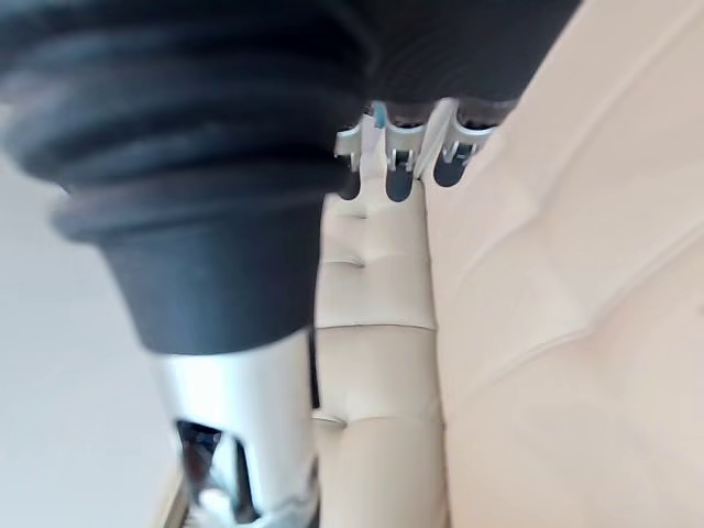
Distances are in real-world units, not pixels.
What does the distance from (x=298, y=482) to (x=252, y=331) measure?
0.042 m

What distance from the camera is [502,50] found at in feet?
0.214

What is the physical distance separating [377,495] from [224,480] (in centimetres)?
46.0

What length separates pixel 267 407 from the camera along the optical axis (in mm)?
71

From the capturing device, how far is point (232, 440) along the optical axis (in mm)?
71

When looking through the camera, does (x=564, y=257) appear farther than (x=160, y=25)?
Yes

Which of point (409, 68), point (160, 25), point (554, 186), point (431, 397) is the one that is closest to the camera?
point (160, 25)

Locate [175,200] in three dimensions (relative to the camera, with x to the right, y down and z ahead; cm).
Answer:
(-2.7, -1.2, 5.3)

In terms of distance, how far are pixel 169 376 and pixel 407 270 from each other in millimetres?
705

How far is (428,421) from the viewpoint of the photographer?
20.09 inches

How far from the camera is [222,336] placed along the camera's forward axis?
0.207ft

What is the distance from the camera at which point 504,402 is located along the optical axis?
362mm

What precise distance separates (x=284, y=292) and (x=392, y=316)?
24.16 inches

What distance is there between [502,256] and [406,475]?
32.8cm

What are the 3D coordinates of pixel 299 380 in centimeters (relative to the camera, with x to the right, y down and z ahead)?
(-1.0, 2.3, 7.5)

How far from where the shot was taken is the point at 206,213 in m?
0.054

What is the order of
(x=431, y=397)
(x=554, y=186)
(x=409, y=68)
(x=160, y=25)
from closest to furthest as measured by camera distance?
(x=160, y=25) < (x=409, y=68) < (x=554, y=186) < (x=431, y=397)

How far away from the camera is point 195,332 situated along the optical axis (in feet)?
0.205

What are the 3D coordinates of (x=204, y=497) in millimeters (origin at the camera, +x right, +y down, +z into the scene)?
(-32, 51, 76)

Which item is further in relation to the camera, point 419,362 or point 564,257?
point 419,362

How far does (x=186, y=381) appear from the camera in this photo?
2.61 inches

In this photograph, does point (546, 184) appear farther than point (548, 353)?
Yes

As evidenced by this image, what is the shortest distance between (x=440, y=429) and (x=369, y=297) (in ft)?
0.981
